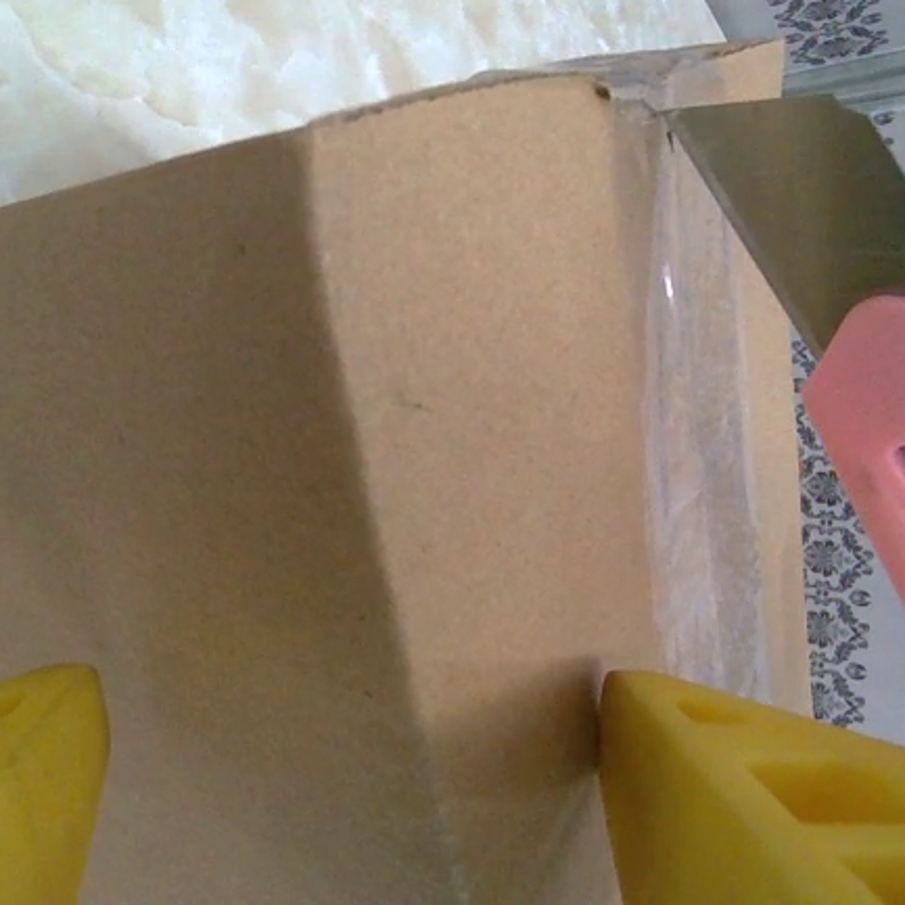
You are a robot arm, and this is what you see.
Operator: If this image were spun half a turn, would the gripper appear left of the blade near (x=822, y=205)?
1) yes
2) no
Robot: 2) no
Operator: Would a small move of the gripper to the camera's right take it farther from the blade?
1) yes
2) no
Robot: 2) no
